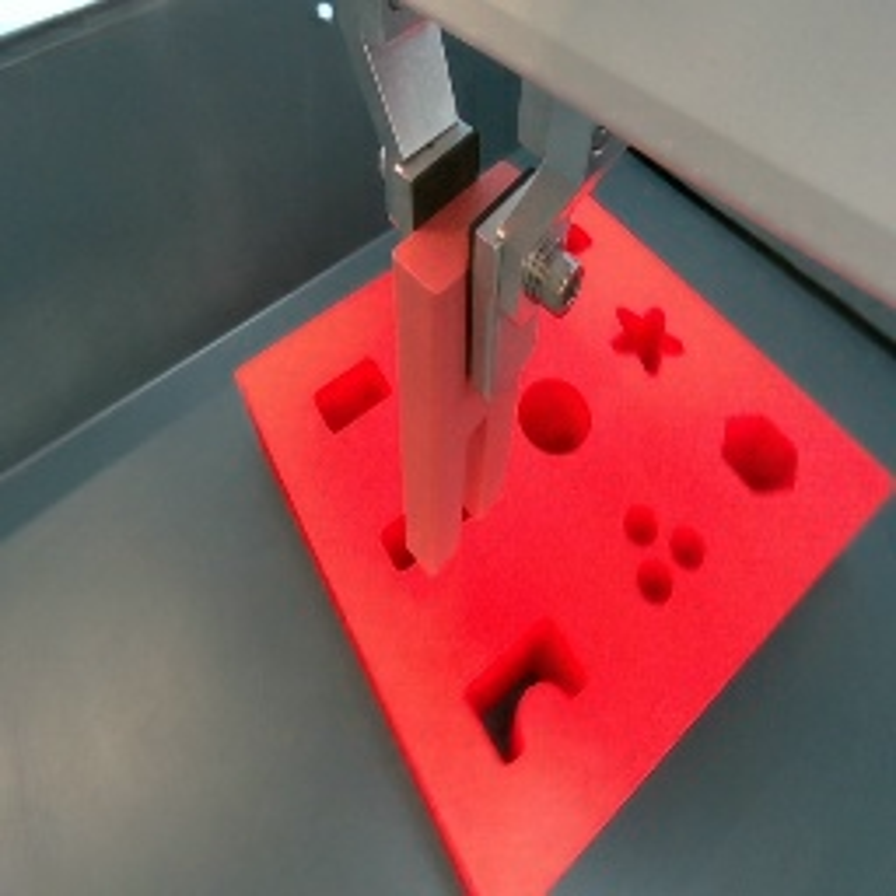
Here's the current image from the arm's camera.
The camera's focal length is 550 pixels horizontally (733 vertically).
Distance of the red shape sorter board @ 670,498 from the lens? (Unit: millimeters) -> 243
